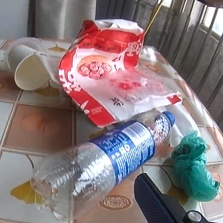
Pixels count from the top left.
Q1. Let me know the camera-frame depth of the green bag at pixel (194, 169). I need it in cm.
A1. 24.7 centimetres

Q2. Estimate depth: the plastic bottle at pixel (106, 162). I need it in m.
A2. 0.185 metres

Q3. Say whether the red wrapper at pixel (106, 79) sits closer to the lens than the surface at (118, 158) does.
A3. Nope

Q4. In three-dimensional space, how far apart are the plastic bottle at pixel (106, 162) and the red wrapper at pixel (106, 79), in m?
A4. 0.164 metres

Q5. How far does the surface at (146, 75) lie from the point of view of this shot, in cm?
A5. 33.7 centimetres

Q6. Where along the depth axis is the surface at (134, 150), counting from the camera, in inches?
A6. 8.4 inches

